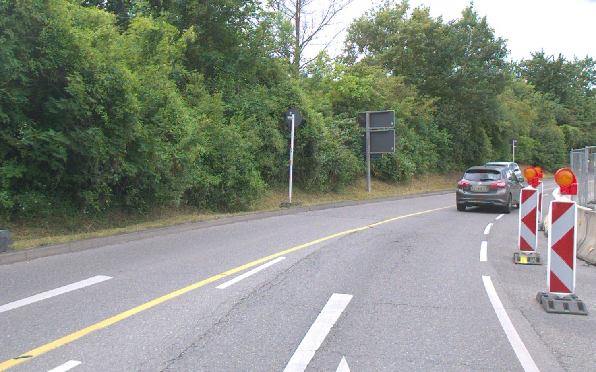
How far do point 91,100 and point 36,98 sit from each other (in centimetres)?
100

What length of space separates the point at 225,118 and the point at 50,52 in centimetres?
806

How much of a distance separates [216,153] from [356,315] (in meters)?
11.9

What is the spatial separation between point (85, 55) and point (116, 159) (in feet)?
8.63

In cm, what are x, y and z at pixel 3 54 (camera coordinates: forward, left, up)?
(1077, 489, 209)

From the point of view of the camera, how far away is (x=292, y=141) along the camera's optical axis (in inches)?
833

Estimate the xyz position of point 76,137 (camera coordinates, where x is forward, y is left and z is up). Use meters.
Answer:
(12.28, 4.18, 0.88)

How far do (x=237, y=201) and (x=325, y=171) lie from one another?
25.4 feet

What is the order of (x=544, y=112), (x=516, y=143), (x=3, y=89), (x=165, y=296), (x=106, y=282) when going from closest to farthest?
(x=165, y=296) < (x=106, y=282) < (x=3, y=89) < (x=516, y=143) < (x=544, y=112)

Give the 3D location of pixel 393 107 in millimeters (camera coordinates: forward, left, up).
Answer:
(34239, -5045, 3966)

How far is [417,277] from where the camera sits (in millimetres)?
9242

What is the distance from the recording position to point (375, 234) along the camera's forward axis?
14.5 meters

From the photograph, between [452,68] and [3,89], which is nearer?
[3,89]

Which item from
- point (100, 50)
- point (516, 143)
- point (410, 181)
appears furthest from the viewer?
point (516, 143)

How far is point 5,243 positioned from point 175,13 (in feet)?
44.7

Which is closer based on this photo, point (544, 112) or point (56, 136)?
point (56, 136)

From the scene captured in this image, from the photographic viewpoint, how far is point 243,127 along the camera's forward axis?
1969cm

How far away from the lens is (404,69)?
41.3 meters

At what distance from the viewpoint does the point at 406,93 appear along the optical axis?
1546 inches

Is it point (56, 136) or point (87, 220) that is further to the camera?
point (87, 220)

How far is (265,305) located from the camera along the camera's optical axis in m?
7.25

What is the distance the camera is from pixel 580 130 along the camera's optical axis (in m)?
67.8

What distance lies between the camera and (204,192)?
18.2 m
